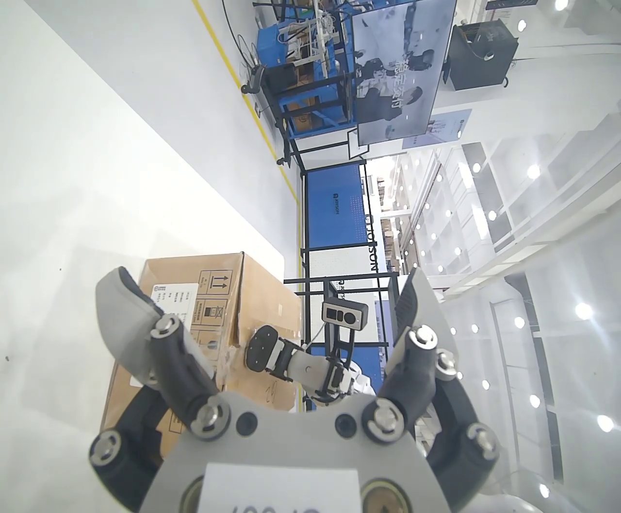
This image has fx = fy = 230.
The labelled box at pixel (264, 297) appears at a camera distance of 37 centimeters.
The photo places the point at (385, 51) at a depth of 199 centimeters.
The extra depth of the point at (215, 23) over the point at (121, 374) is 140 centimeters.
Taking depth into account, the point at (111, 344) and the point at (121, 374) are 29 centimeters apart.
